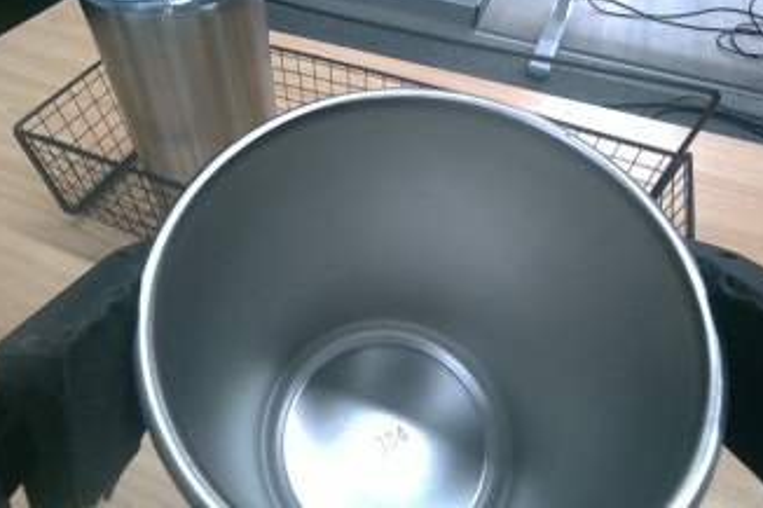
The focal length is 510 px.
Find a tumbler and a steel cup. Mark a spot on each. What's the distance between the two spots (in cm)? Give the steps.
Tumbler: at (183, 57), depth ≈ 23.9 cm
Steel cup: at (427, 333), depth ≈ 11.8 cm
Gap across the image ≈ 14.6 cm
Depth gap = 23.9 - 11.8 = 12.1 cm
Distance = √(gap across the image² + depth gap²) = √(14.6² + 12.1²) = 19.0 cm
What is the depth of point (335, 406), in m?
0.110
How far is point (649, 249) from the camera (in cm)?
8.1
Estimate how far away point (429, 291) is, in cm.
11.3
